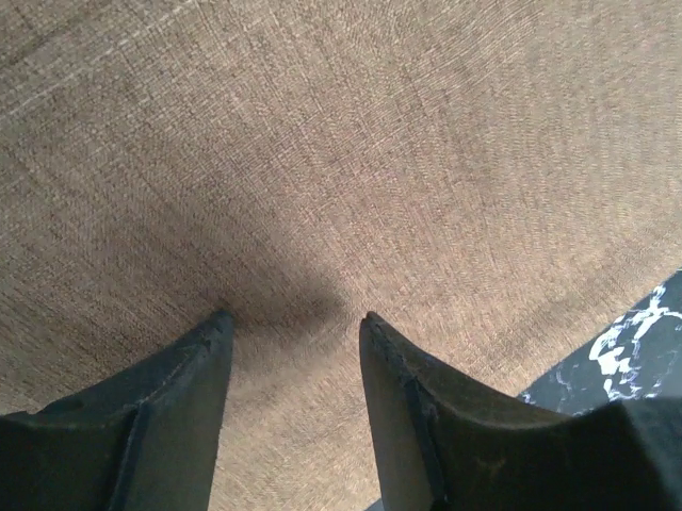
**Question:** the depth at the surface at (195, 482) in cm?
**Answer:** Approximately 9.7 cm.

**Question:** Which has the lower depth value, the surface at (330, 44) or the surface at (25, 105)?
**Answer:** The surface at (25, 105).

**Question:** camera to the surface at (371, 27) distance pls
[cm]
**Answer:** Approximately 12.2 cm.

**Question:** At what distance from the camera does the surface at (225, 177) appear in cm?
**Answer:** Approximately 12.3 cm.

